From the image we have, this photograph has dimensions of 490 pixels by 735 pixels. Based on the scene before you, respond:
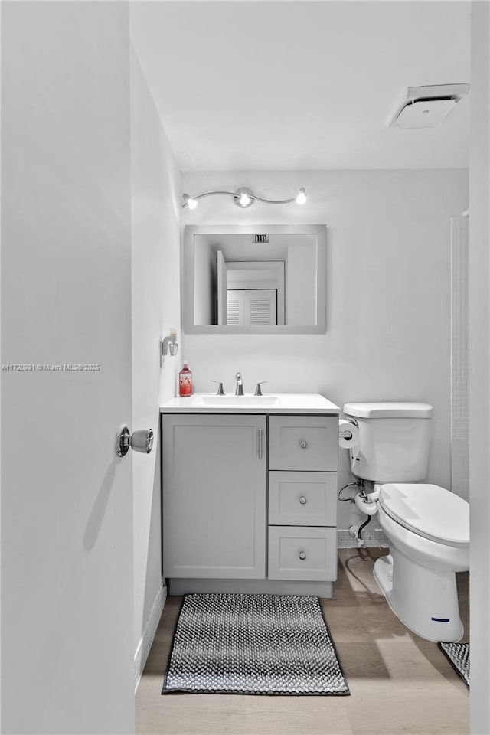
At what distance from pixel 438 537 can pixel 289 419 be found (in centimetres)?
76

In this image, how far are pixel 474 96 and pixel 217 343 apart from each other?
78.6 inches

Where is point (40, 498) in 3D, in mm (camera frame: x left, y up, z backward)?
(264, -168, -551)

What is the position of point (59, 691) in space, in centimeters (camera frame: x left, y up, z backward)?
(26, -45, -60)

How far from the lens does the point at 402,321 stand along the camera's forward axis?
101 inches

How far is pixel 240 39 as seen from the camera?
146cm

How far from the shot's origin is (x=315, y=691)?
4.84 ft

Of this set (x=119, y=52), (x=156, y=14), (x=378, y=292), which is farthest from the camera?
(x=378, y=292)

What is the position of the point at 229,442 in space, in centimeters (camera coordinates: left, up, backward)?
(7, -35, -199)

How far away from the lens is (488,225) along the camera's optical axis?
653mm

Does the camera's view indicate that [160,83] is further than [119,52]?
Yes

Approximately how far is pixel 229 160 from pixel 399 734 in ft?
8.51

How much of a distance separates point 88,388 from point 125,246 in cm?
34

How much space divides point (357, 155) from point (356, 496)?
1900 millimetres

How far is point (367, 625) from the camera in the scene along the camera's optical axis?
1837 millimetres

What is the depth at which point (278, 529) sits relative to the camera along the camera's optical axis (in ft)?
6.55

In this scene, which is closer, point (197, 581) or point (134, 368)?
point (134, 368)

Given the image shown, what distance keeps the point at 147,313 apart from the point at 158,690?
4.45 feet

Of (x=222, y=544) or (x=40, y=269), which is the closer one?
(x=40, y=269)

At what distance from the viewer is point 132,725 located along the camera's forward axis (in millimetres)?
917

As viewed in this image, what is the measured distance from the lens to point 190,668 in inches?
61.7

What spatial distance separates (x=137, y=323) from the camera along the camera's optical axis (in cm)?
155

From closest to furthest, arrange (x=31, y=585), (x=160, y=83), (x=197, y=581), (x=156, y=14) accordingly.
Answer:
(x=31, y=585)
(x=156, y=14)
(x=160, y=83)
(x=197, y=581)
